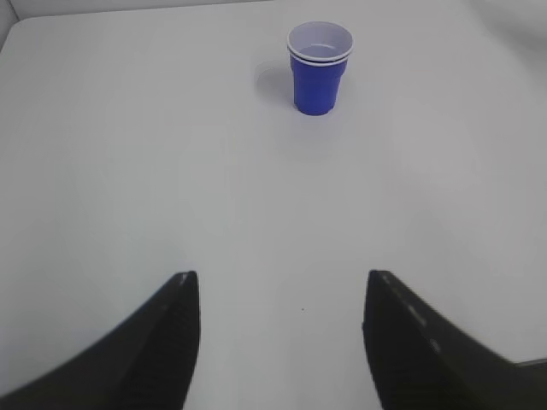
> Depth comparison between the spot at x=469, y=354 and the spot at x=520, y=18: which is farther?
the spot at x=520, y=18
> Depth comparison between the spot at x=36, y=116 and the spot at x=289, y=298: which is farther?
the spot at x=36, y=116
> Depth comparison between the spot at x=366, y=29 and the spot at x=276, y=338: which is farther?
the spot at x=366, y=29
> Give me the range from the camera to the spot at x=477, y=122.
481 mm
